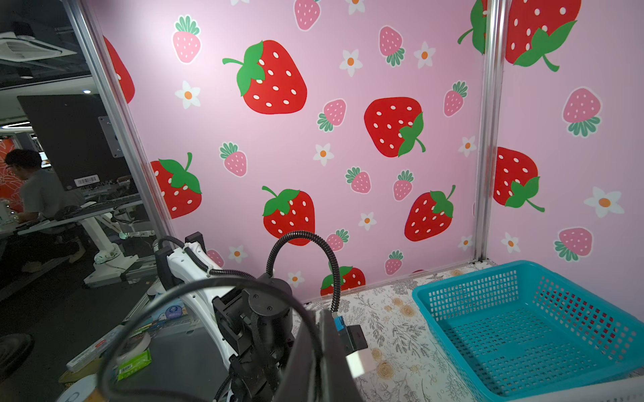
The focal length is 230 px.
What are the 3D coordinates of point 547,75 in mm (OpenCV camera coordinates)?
(551, -270, 541)

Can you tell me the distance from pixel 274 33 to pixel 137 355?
90.7 centimetres

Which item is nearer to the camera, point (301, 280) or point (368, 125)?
point (368, 125)

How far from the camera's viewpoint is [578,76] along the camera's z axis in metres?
0.487

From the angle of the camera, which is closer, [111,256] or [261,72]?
[261,72]

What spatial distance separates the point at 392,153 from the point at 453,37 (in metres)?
0.333

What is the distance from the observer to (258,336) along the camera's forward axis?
315mm

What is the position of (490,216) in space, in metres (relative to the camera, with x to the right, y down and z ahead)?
(0.592, 0.069, 0.774)

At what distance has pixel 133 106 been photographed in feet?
1.910

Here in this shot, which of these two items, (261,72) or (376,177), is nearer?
(261,72)

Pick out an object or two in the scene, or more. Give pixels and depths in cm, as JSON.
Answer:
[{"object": "monitor", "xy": [69, 139], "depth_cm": 60.9}, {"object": "barcode sticker", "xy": [86, 180], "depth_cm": 64.9}]

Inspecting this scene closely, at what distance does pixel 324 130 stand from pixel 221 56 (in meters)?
0.316

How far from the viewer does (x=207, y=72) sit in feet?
1.908

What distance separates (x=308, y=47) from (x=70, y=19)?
53.4 cm

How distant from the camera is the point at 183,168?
2.097 ft

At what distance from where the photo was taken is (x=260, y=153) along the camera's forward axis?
0.653m

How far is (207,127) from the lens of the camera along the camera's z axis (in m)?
0.617

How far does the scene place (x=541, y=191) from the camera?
60.0cm
